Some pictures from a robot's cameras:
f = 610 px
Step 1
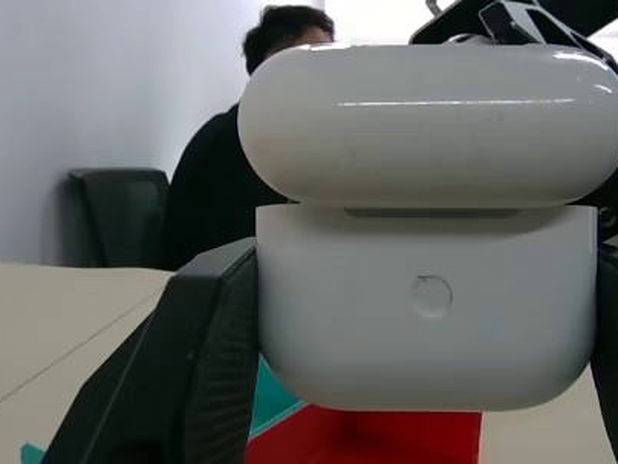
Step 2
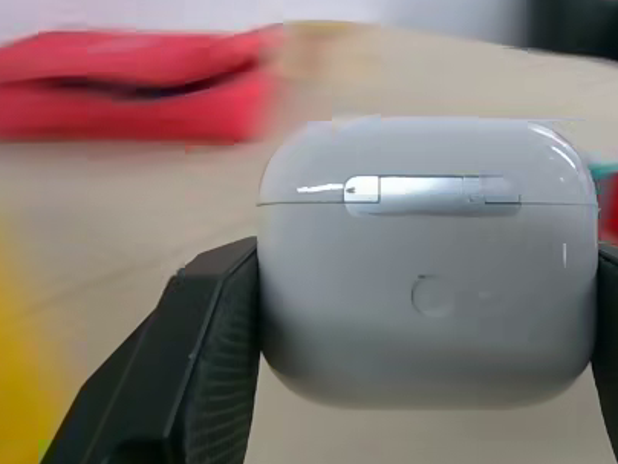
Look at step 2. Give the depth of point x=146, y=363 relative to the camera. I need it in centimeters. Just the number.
6.7
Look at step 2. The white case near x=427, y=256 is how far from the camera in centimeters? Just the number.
8.4
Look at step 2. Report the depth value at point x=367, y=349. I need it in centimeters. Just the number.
8.6
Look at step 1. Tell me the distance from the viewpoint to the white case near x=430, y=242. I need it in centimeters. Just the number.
8.5
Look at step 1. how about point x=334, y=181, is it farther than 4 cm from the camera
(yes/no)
Yes.
